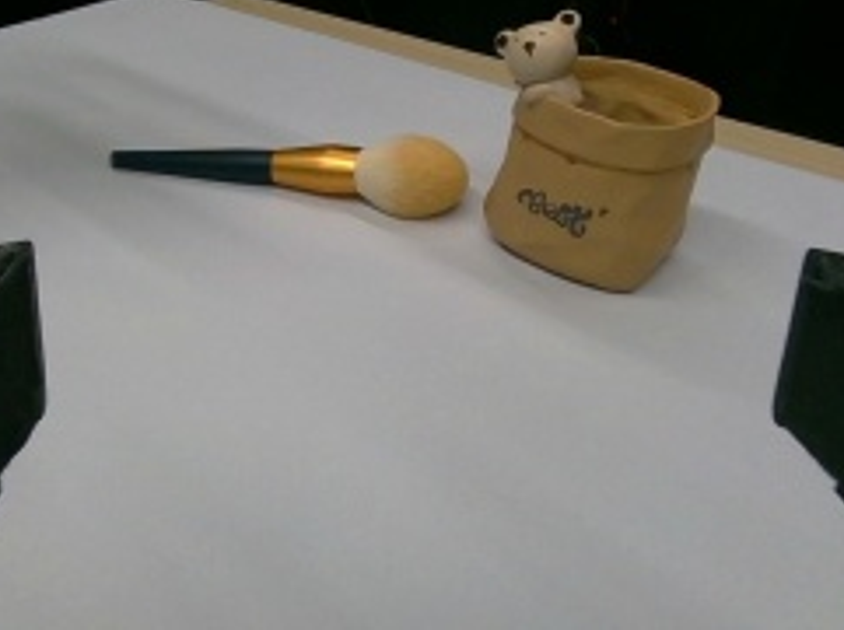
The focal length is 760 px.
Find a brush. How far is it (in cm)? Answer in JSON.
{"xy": [400, 173], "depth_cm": 35.6}
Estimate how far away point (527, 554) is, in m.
0.213
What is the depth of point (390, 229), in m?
0.360
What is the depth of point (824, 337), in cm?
7.6
